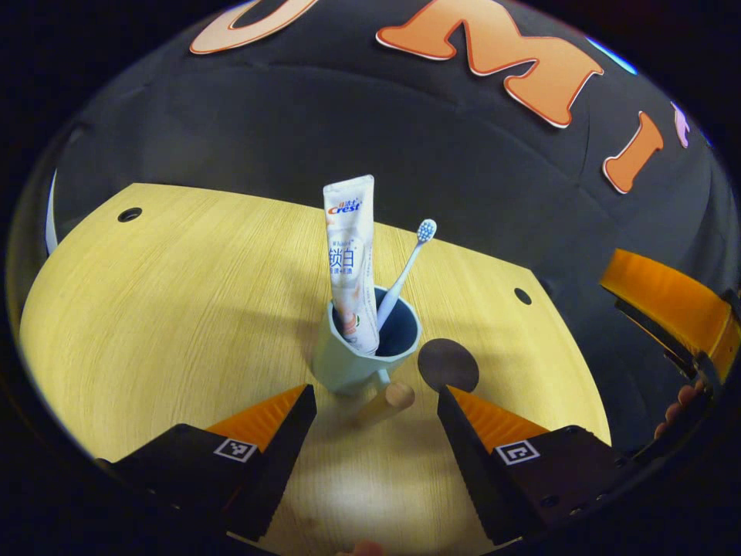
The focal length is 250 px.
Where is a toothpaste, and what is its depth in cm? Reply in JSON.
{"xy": [346, 194], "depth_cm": 16.6}
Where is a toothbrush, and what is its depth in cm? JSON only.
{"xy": [426, 232], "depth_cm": 18.7}
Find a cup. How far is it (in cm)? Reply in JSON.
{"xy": [346, 369], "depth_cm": 17.0}
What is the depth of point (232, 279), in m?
0.274
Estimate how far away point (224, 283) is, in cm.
26.3
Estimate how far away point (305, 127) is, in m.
0.323
